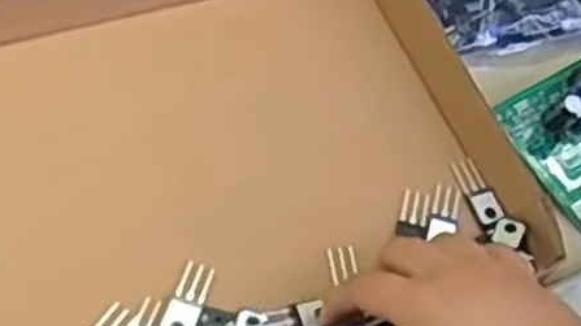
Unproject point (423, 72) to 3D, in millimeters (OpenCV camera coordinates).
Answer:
(76, -52, 549)

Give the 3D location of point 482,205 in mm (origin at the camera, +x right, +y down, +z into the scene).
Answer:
(103, 23, 511)

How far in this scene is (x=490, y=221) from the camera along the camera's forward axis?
506 mm

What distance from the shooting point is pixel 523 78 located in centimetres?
63.5

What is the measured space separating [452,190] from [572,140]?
0.295 feet

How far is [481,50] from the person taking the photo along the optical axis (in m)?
0.609

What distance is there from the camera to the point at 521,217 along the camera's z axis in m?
0.499

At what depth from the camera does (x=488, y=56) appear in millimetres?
611

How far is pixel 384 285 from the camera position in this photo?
0.430m

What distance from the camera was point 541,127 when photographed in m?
0.554

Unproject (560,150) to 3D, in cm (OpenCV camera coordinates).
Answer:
(15.8, -0.7, 55.3)

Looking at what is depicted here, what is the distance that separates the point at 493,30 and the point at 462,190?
0.444 feet

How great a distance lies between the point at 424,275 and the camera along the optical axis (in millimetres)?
425

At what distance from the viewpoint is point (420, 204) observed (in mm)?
505
